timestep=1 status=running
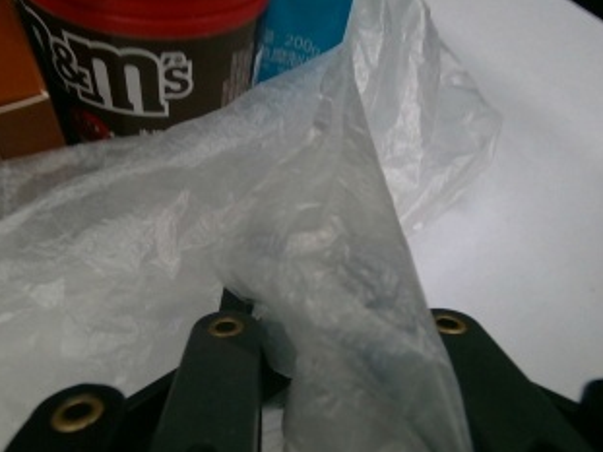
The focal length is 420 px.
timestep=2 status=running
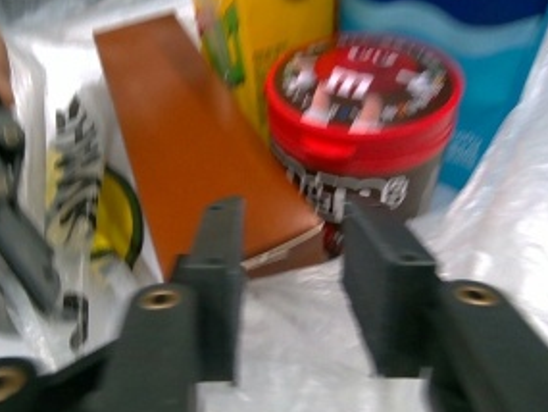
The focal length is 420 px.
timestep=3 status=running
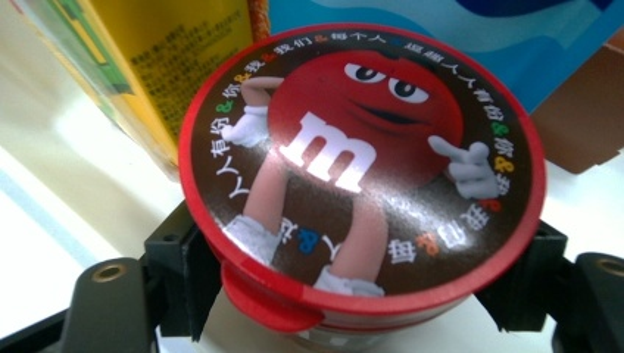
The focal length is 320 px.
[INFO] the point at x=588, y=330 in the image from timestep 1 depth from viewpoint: 15 centimeters
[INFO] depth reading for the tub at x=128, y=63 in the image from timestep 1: 10 centimeters
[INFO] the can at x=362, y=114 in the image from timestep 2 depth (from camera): 12 centimeters
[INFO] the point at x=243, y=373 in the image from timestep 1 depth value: 6 centimeters
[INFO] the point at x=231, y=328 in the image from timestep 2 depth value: 8 centimeters
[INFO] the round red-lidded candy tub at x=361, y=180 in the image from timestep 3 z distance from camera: 6 centimeters
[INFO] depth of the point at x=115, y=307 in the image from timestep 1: 9 centimeters
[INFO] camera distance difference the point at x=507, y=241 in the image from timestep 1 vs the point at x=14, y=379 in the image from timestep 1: 9 centimeters
